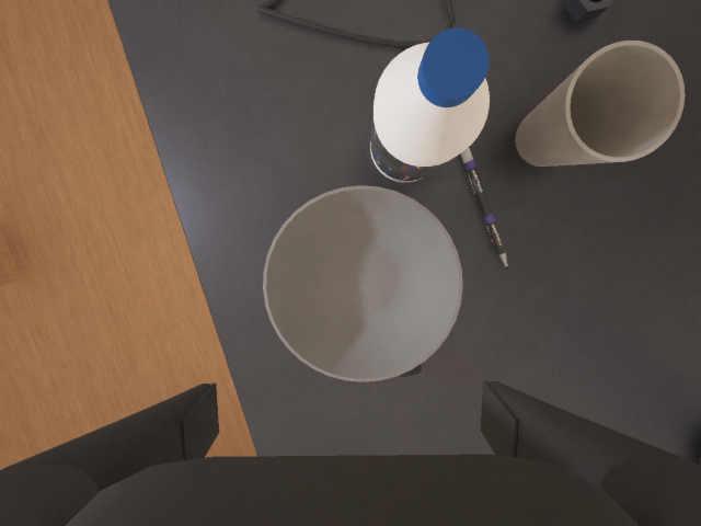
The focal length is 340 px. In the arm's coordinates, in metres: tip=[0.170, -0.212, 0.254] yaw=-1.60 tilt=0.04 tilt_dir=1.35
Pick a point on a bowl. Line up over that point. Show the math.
Bowl: at (363, 284)
Spot straight below the gripper: (359, 272)
Offset right in the image ≈ 0.003 m
Offset up in the image ≈ -0.012 m
Image right, in the arm's axes = (cos(yaw), sin(yaw)) = (cos(-1.60), sin(-1.60)) = (-0.029, -1.000)
Image up, in the arm's axes = (-sin(yaw), cos(yaw)) = (1.000, -0.029)
Move = offset right × image right + offset up × image up = 0.003 × (-0.029, -1.000) + (-0.012) × (1.000, -0.029) = (-0.012, -0.003) m
Target = tip + move = (0.170, -0.212) + (-0.012, -0.003) = (0.158, -0.215) m
Distance to move = √((-0.012)² + (-0.003)²) = 0.012 m
Lined up to begin with (within 0.02 m)? 0.012 < 0.02, so yes
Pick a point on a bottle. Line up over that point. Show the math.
Bottle: at (422, 119)
Spot straight below the gripper: (359, 272)
Offset right in the image ≈ 0.036 m
Offset up in the image ≈ 0.108 m
Image right, in the arm's axes = (cos(yaw), sin(yaw)) = (cos(-1.60), sin(-1.60)) = (-0.029, -1.000)
Image up, in the arm's axes = (-sin(yaw), cos(yaw)) = (1.000, -0.029)
Move = offset right × image right + offset up × image up = 0.036 × (-0.029, -1.000) + 0.108 × (1.000, -0.029) = (0.107, -0.039) m
Target = tip + move = (0.170, -0.212) + (0.107, -0.039) = (0.277, -0.251) m
Distance to move = √(0.107² + (-0.039)²) = 0.114 m
Lined up to begin with (within 0.02 m)? 0.114 ≥ 0.02, so no
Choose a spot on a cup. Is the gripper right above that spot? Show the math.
Cup: at (606, 109)
Spot straight below the gripper: (359, 272)
Offset right in the image ≈ 0.202 m
Offset up in the image ≈ 0.143 m
Image right, in the arm's axes = (cos(yaw), sin(yaw)) = (cos(-1.60), sin(-1.60)) = (-0.029, -1.000)
Image up, in the arm's axes = (-sin(yaw), cos(yaw)) = (1.000, -0.029)
Move = offset right × image right + offset up × image up = 0.202 × (-0.029, -1.000) + 0.143 × (1.000, -0.029) = (0.137, -0.206) m
Target = tip + move = (0.170, -0.212) + (0.137, -0.206) = (0.307, -0.418) m
Distance to move = √(0.137² + (-0.206)²) = 0.247 m
Lined up (within 0.02 m)? 0.247 ≥ 0.02, so no
